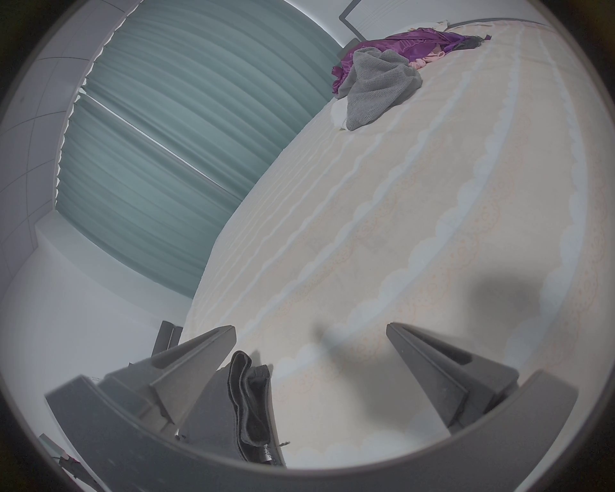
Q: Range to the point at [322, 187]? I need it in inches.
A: About 9.7 in from the camera.
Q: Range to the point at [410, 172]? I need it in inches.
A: About 5.1 in from the camera.
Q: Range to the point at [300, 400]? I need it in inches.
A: About 3.8 in from the camera.
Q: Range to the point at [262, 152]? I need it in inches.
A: About 50.7 in from the camera.
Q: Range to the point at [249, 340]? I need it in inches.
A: About 7.3 in from the camera.
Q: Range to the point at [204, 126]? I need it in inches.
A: About 40.9 in from the camera.
